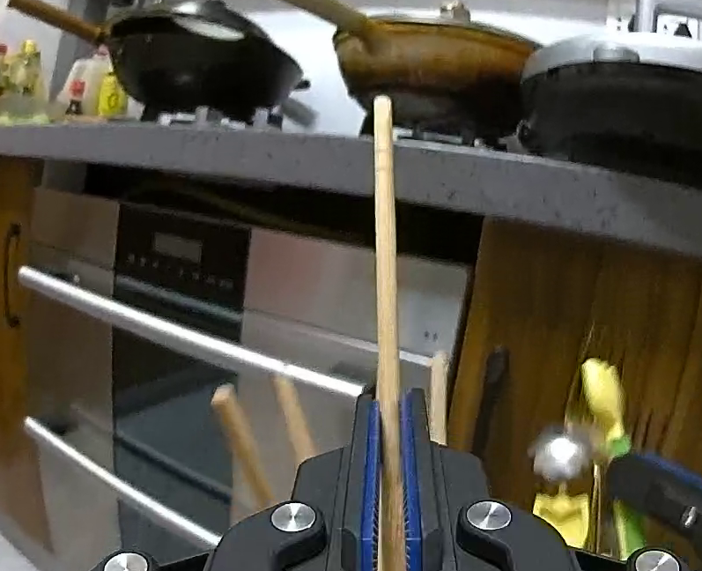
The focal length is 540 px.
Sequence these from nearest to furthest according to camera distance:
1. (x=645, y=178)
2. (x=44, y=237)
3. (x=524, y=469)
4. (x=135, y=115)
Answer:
1. (x=645, y=178)
2. (x=524, y=469)
3. (x=44, y=237)
4. (x=135, y=115)

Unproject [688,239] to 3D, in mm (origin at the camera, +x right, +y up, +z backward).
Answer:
(219, 30, -305)

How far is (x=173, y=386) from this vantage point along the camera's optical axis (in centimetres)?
55.1

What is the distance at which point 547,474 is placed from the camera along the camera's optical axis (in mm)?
208

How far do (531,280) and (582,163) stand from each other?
0.310 ft

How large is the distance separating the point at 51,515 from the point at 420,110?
2.702 ft

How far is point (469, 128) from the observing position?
627mm

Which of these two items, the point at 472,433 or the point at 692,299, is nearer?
the point at 692,299

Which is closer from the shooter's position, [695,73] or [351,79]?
[695,73]

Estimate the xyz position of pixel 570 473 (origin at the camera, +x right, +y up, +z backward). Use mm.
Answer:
(90, -79, -204)

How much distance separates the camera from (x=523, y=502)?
39.9 cm

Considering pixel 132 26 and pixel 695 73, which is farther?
pixel 132 26

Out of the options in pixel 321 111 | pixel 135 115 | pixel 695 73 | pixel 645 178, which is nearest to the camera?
pixel 695 73

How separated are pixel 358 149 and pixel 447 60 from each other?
0.25 meters

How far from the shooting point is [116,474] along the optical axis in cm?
62.2

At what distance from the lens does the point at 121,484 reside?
22.06 inches

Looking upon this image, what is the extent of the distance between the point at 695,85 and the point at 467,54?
34.2 cm

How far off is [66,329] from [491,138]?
594mm

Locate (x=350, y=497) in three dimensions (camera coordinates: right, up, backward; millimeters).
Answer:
(-1, -37, -90)

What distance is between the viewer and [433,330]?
418mm

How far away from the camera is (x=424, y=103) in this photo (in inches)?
24.39

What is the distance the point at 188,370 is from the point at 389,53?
421 millimetres

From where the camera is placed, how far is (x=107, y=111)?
1239mm
